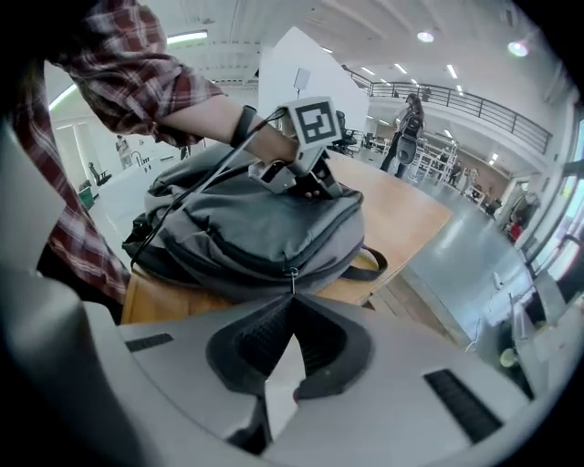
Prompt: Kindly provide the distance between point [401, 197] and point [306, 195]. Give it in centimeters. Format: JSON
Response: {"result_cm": 41.0}

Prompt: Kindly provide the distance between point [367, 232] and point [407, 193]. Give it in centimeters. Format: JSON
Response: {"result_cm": 41.3}

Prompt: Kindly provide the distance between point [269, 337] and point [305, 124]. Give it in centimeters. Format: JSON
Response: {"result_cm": 23.1}

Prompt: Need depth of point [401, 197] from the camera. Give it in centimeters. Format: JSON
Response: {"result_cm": 42.3}

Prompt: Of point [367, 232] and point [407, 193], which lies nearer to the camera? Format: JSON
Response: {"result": "point [367, 232]"}

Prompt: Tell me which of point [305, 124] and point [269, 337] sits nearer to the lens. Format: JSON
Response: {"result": "point [269, 337]"}

